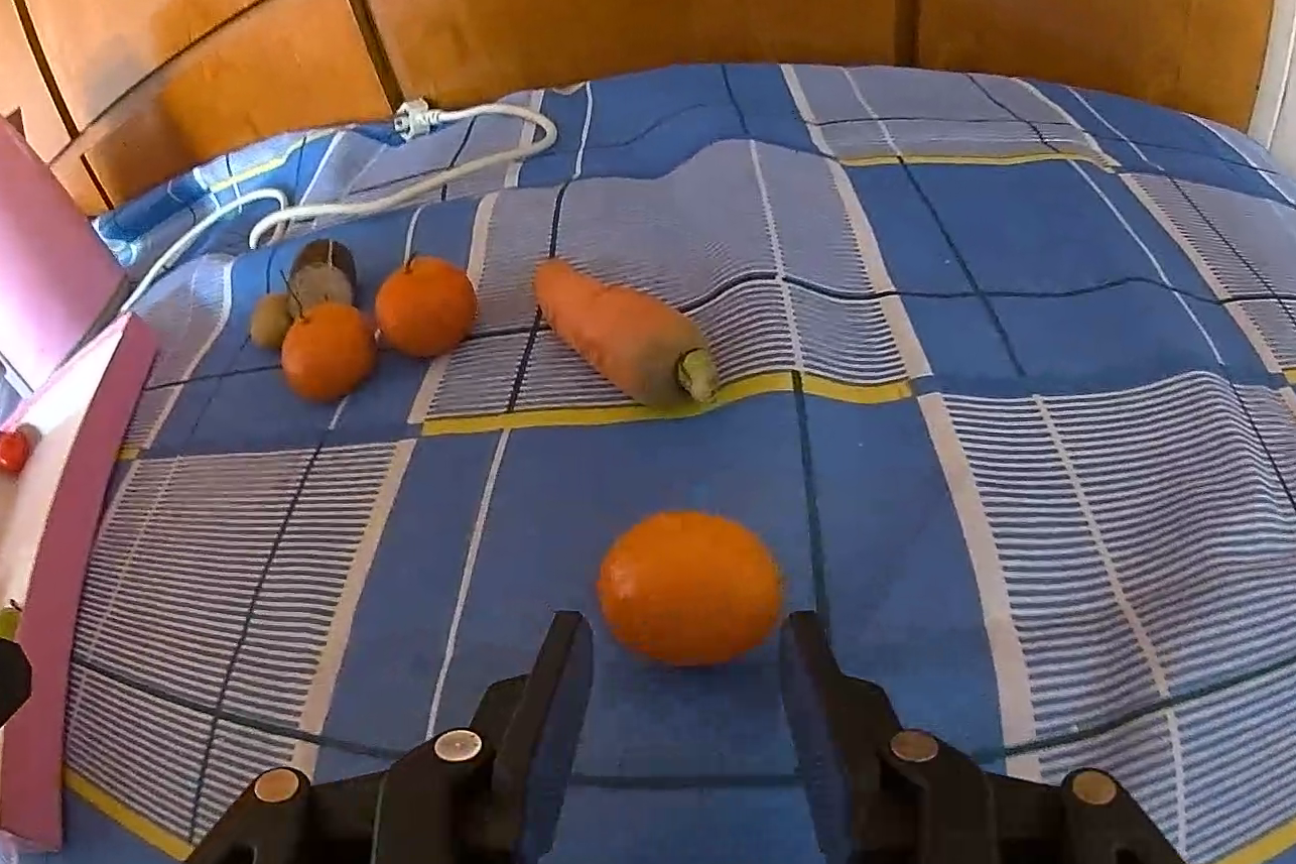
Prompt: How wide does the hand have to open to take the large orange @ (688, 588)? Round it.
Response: 4 centimeters

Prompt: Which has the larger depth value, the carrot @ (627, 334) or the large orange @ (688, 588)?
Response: The carrot

